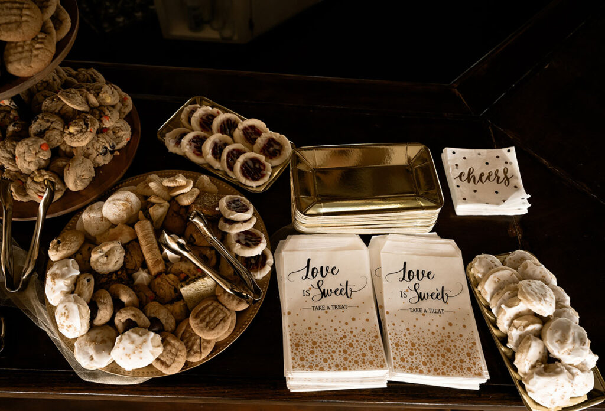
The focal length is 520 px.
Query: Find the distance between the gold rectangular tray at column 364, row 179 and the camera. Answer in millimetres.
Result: 819 millimetres
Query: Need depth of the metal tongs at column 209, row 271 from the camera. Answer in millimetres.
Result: 713 millimetres
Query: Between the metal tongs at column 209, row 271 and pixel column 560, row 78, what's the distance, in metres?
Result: 0.736 metres
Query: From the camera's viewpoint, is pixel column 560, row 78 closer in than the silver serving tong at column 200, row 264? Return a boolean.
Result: false
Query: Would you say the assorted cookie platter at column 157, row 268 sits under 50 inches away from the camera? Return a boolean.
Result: true
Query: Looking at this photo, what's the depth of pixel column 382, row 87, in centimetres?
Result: 102.7 centimetres
